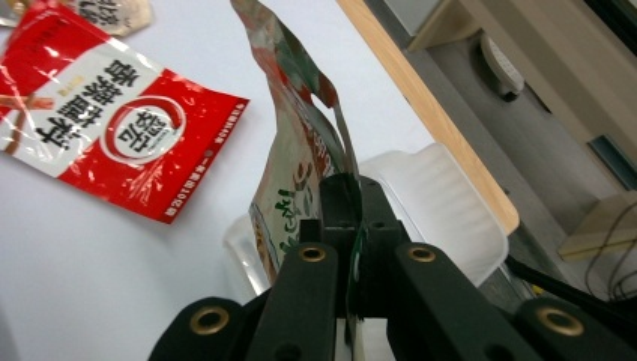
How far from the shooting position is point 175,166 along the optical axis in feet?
0.971

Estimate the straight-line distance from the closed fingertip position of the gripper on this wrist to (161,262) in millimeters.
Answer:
217

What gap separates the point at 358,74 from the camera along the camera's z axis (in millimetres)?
464

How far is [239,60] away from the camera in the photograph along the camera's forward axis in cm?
39.5

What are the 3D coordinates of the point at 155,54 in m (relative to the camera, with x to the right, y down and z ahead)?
(-0.177, -0.137, 0.355)

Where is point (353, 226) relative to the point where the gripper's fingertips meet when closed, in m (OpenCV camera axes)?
(0.000, 0.005, -0.031)

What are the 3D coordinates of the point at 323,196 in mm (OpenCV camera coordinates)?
(2, 5, 95)

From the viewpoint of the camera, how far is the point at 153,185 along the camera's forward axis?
0.925ft

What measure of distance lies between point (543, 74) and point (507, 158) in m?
0.437

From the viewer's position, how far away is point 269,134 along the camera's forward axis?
0.364 m

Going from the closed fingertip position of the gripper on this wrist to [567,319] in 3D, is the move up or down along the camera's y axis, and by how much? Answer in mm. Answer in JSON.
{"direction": "down", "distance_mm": 17}

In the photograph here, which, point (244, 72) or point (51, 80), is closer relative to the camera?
point (51, 80)

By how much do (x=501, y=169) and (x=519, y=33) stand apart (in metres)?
0.574

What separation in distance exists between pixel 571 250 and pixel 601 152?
1.397ft

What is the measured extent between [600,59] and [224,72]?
129.7 centimetres

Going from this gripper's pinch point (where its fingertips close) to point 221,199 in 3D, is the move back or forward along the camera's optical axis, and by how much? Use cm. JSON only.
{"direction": "forward", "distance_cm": 19.9}

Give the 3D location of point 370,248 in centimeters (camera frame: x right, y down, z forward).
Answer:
(1.3, 1.6, 7.8)

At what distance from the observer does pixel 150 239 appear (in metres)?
0.273

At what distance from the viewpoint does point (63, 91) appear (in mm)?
289

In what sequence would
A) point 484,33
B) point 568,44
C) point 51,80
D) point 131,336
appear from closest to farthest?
1. point 131,336
2. point 51,80
3. point 568,44
4. point 484,33

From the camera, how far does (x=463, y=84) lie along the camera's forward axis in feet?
5.497

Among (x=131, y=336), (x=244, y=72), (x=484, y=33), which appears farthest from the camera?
(x=484, y=33)

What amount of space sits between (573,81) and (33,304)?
1517mm

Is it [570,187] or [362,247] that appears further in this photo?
[570,187]

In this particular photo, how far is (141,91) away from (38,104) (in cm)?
8.4

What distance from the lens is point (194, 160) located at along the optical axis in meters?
0.302
